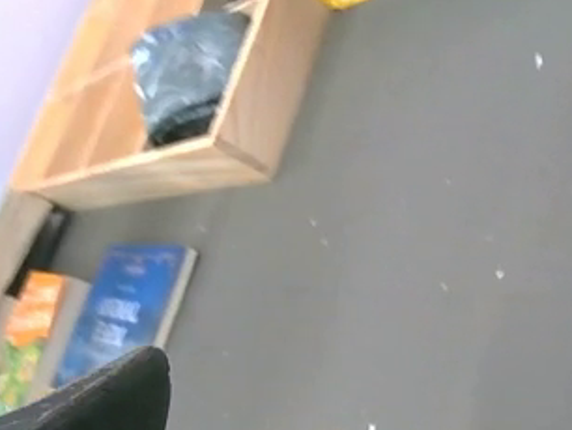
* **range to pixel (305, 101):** 49.4 centimetres
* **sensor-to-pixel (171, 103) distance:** 49.5 centimetres
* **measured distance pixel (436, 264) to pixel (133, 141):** 40.0 centimetres
